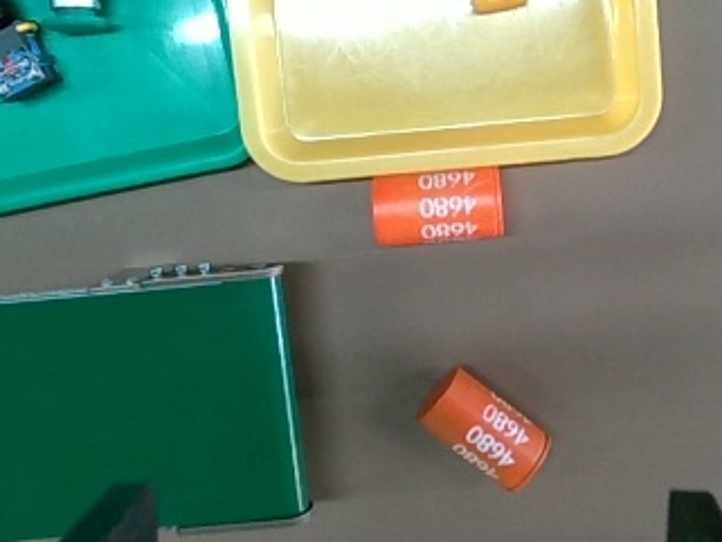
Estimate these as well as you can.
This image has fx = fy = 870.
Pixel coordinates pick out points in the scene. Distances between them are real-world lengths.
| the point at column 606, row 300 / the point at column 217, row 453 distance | 10 inches |
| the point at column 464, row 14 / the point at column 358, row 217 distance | 6 inches |
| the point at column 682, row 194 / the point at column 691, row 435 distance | 7 inches |
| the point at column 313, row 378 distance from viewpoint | 24 inches |
